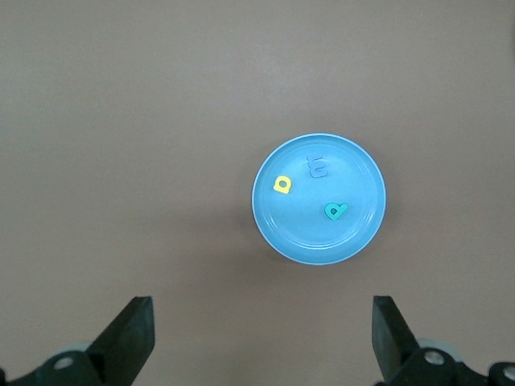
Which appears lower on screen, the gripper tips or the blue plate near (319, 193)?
the gripper tips
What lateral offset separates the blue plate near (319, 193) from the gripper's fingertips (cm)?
right 5.8
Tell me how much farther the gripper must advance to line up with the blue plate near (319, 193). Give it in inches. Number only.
15.8
